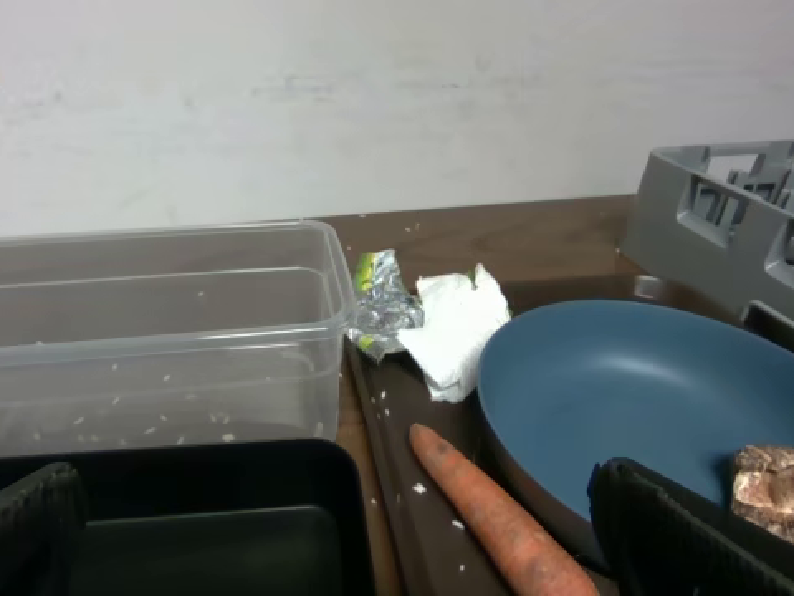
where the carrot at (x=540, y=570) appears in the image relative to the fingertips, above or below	below
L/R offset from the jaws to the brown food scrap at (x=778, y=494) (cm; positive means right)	21.7
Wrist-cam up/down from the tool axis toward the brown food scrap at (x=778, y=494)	down
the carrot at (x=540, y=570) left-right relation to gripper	right
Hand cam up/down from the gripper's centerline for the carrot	down
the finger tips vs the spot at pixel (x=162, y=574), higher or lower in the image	higher
